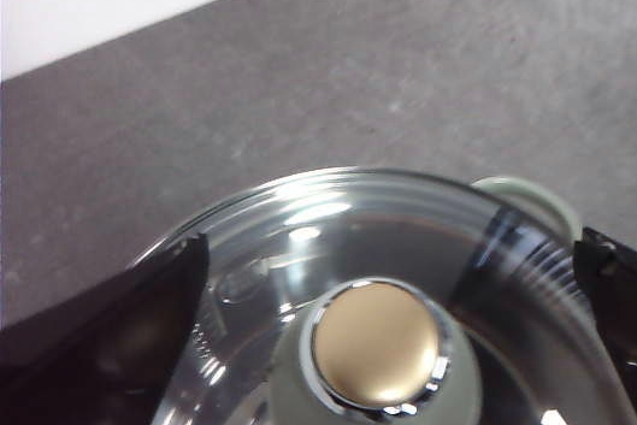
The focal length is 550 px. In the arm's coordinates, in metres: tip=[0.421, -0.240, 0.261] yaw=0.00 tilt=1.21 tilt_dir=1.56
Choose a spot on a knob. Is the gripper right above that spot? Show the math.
Knob: at (375, 344)
Spot straight below the gripper: (390, 362)
Error right in the image ≈ -0.005 m
Error up in the image ≈ 0.005 m
Image right, in the arm's axes = (cos(yaw), sin(yaw)) = (cos(0.00), sin(0.00)) = (1.000, 0.000)
Image up, in the arm's axes = (-sin(yaw), cos(yaw)) = (0.000, 1.000)
Move = error right × image right + error up × image up = -0.005 × (1.000, 0.000) + 0.005 × (0.000, 1.000) = (-0.005, 0.005) m
New position = tip + move = (0.421, -0.240) + (-0.005, 0.005) = (0.416, -0.235) m
Length of the move = √((-0.005)² + 0.005²) = 0.007 m
Lined up (within 0.02 m)? 0.007 < 0.02, so yes
